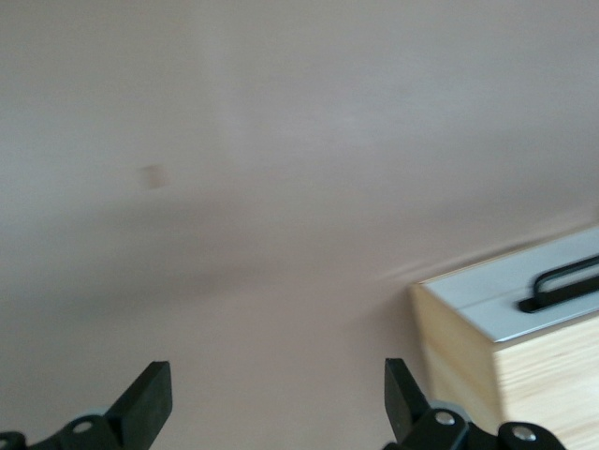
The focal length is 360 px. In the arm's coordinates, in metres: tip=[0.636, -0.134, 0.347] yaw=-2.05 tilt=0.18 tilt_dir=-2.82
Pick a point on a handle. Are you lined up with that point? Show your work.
Handle: pixel (544, 299)
Where the gripper would land: (261, 220)
Offset right in the image ≈ 0.316 m
Offset up in the image ≈ -0.076 m
Image right, in the arm's axes = (cos(yaw), sin(yaw)) = (cos(-2.05), sin(-2.05)) = (-0.461, -0.887)
Image up, in the arm's axes = (-sin(yaw), cos(yaw)) = (0.887, -0.461)
Move = offset right × image right + offset up × image up = 0.316 × (-0.461, -0.887) + (-0.076) × (0.887, -0.461) = (-0.213, -0.245) m
Target = tip + move = (0.636, -0.134) + (-0.213, -0.245) = (0.423, -0.379) m
Distance to move = √((-0.213)² + (-0.245)²) = 0.325 m
Lined up (within 0.02 m)? 0.325 ≥ 0.02, so no
